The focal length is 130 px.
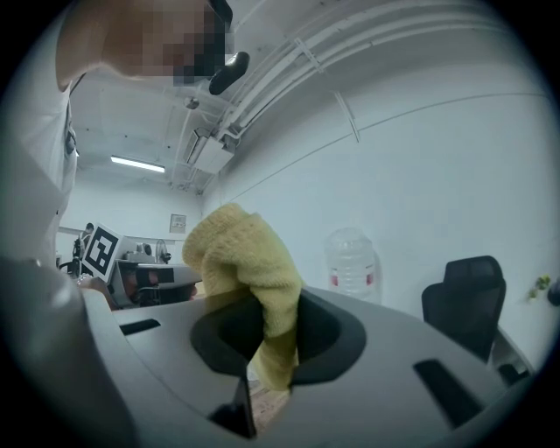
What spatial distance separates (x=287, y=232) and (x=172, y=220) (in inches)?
144.77

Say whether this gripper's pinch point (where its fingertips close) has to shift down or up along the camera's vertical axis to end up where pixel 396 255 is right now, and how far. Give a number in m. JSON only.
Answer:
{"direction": "down", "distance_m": 0.142}

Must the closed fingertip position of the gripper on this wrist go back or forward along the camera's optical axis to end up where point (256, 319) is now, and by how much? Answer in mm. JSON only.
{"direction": "back", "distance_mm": 27}

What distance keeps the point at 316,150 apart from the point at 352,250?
914 mm

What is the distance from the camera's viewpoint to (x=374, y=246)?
0.721 metres

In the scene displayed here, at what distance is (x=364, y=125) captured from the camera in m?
0.785

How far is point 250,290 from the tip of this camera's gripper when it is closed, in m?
0.026

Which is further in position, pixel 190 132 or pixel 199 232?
pixel 190 132

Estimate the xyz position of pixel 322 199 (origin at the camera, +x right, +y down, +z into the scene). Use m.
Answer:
(0.321, -0.177, 1.017)

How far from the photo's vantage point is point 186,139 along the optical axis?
1.955 metres

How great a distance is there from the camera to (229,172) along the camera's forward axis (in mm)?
2427

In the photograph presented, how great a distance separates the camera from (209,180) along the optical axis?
10.251ft

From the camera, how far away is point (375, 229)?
72.5 cm

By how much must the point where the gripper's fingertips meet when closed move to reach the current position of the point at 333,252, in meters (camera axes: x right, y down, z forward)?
(0.286, 0.113, 0.572)

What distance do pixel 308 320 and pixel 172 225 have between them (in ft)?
14.323

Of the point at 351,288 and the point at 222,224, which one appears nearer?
the point at 222,224

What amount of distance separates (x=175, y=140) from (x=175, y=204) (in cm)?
191.0

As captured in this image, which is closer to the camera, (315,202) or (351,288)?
(351,288)

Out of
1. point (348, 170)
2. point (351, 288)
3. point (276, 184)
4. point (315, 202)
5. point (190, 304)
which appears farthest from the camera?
point (276, 184)

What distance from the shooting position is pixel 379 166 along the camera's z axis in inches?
28.60

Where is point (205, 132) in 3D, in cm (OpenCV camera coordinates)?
(-113.6, -132.4, 160.6)

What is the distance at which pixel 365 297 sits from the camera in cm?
55.2

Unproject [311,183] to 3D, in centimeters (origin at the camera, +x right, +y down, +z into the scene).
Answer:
(25.2, -32.8, 110.7)

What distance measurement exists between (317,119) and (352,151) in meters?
0.563

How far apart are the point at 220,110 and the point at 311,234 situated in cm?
225.3

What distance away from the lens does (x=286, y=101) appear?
4.778 feet

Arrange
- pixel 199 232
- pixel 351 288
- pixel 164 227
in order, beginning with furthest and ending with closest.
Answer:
pixel 164 227, pixel 351 288, pixel 199 232
